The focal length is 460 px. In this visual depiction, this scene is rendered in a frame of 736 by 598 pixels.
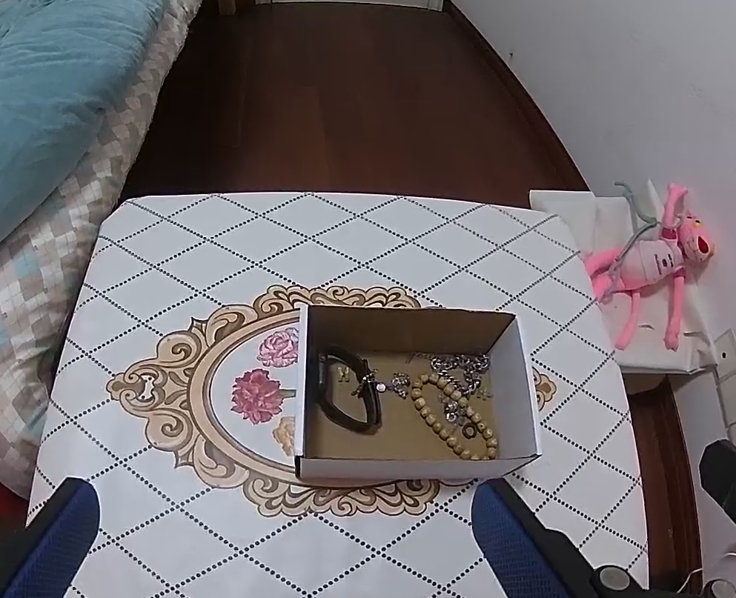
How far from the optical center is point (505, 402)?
36.7cm

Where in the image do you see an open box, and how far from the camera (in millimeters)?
(416, 464), 294 millimeters

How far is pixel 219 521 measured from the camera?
305 millimetres

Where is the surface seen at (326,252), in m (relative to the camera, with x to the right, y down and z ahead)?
(-0.041, -0.048, 0.461)

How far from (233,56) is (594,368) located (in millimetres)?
1663

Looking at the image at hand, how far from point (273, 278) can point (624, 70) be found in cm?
107.5

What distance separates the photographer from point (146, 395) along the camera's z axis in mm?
351

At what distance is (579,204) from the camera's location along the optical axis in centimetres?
91.8

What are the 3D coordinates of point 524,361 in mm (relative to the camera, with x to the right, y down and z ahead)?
(125, 46, 343)

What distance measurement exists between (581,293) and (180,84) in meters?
1.477

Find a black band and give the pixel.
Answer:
(347,398)

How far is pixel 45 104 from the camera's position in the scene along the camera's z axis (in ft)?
1.281

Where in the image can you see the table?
(279, 587)

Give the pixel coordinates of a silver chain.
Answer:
(461, 362)

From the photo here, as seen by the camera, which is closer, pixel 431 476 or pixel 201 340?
pixel 431 476

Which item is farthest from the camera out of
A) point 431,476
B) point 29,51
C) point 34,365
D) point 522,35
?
point 522,35

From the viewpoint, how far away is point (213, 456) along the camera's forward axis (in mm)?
333

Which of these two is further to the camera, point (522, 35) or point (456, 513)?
point (522, 35)

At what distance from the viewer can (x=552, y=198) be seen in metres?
0.933

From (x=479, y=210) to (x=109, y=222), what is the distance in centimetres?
42.8

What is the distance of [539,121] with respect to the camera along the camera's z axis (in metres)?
1.404
